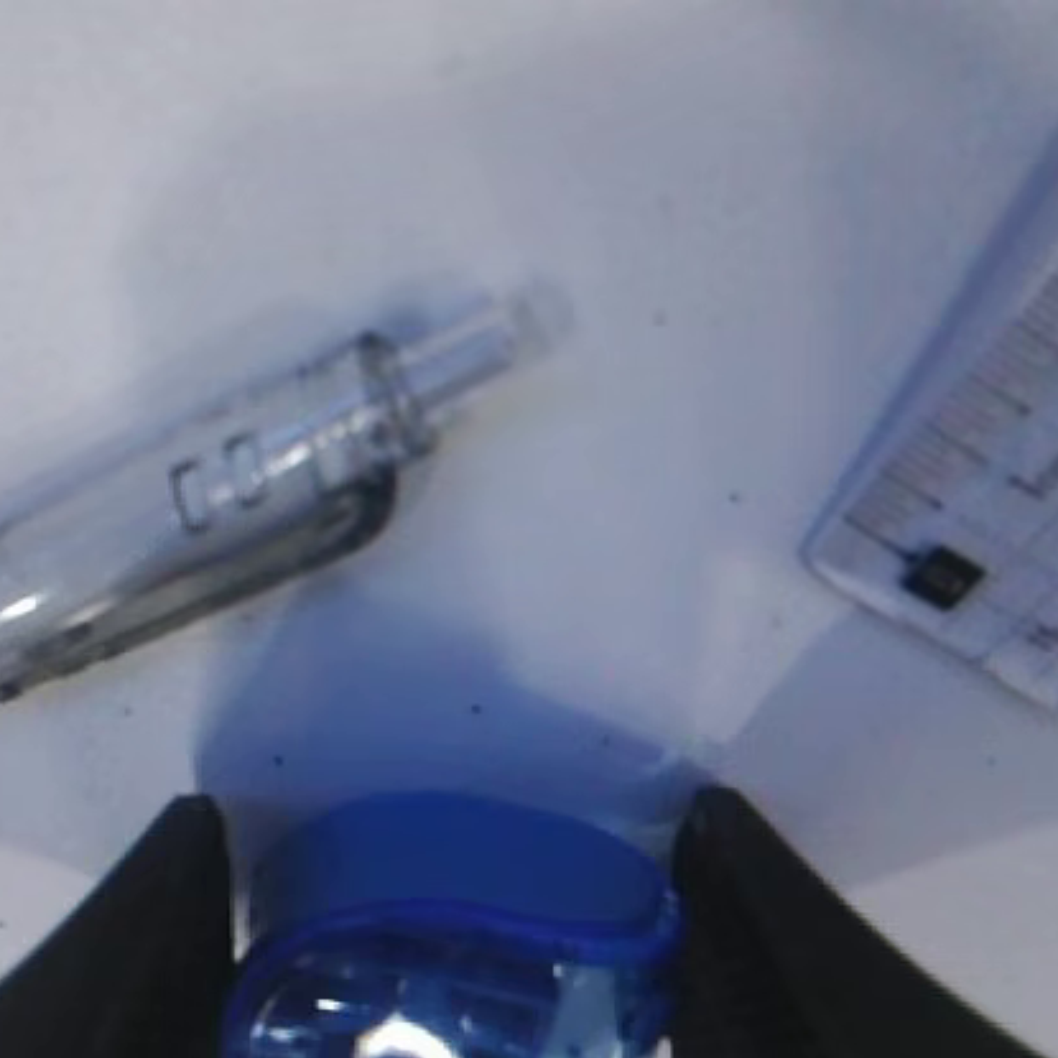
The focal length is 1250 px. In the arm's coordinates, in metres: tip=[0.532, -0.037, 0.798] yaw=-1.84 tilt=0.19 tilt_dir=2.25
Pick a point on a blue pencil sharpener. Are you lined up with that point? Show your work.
Blue pencil sharpener: pixel (447, 1013)
Spot straight below the gripper: (444, 825)
Error right in the image ≈ 0.003 m
Error up in the image ≈ -0.002 m
Image right, in the arm's axes = (cos(yaw), sin(yaw)) = (cos(-1.84), sin(-1.84)) = (-0.266, -0.964)
Image up, in the arm's axes = (-sin(yaw), cos(yaw)) = (0.964, -0.266)
Move = error right × image right + error up × image up = 0.003 × (-0.266, -0.964) + (-0.002) × (0.964, -0.266) = (-0.003, -0.002) m
New position = tip + move = (0.532, -0.037) + (-0.003, -0.002) = (0.529, -0.039) m
Distance to move = √((-0.003)² + (-0.002)²) = 0.004 m
Lined up (within 0.02 m)? 0.004 < 0.02, so yes
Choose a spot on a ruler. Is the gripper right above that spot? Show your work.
Ruler: pixel (1054, 511)
Spot straight below the gripper: (444, 825)
Error right in the image ≈ 0.049 m
Error up in the image ≈ 0.036 m
Image right, in the arm's axes = (cos(yaw), sin(yaw)) = (cos(-1.84), sin(-1.84)) = (-0.266, -0.964)
Image up, in the arm's axes = (-sin(yaw), cos(yaw)) = (0.964, -0.266)
Move = error right × image right + error up × image up = 0.049 × (-0.266, -0.964) + 0.036 × (0.964, -0.266) = (0.022, -0.057) m
New position = tip + move = (0.532, -0.037) + (0.022, -0.057) = (0.554, -0.094) m
Distance to move = √(0.022² + (-0.057)²) = 0.061 m
Lined up (within 0.02 m)? 0.061 ≥ 0.02, so no
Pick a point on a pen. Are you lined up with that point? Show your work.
Pen: pixel (266, 485)
Spot straight below the gripper: (444, 825)
Error right in the image ≈ -0.013 m
Error up in the image ≈ 0.039 m
Image right, in the arm's axes = (cos(yaw), sin(yaw)) = (cos(-1.84), sin(-1.84)) = (-0.266, -0.964)
Image up, in the arm's axes = (-sin(yaw), cos(yaw)) = (0.964, -0.266)
Move = error right × image right + error up × image up = -0.013 × (-0.266, -0.964) + 0.039 × (0.964, -0.266) = (0.041, 0.002) m
New position = tip + move = (0.532, -0.037) + (0.041, 0.002) = (0.573, -0.035) m
Distance to move = √(0.041² + 0.002²) = 0.041 m
Lined up (within 0.02 m)? 0.041 ≥ 0.02, so no
